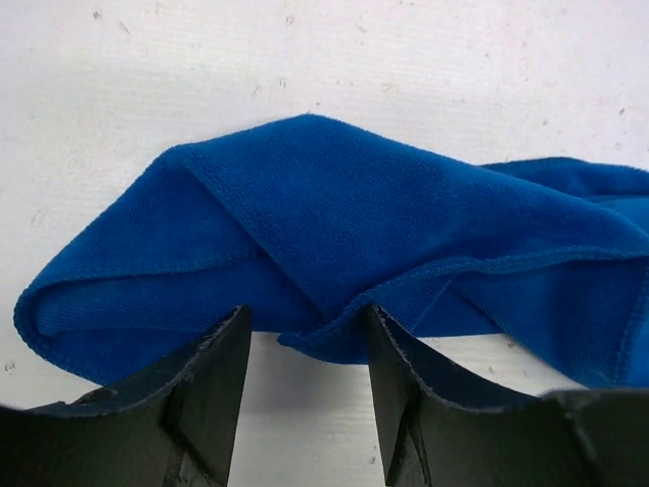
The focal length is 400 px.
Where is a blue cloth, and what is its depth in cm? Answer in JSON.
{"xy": [307, 218], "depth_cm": 15.0}
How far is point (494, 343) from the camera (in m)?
0.190
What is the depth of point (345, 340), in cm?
15.7
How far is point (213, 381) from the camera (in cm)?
9.5
